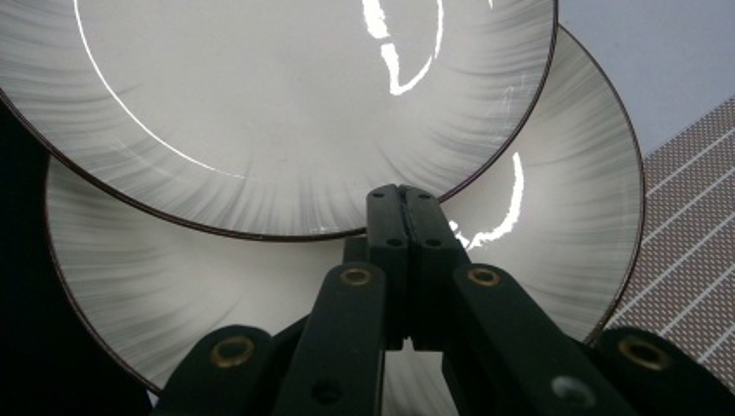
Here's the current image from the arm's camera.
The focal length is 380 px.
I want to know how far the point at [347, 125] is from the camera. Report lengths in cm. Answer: It's about 15.9cm away.
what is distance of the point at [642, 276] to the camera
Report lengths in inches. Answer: Depth: 5.5in.
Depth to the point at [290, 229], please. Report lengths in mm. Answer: I'd estimate 135mm.
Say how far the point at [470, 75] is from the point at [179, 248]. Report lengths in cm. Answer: I'd say 13.4cm.
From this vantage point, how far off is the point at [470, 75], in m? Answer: Maybe 0.160m.
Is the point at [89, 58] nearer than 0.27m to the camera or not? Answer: Yes
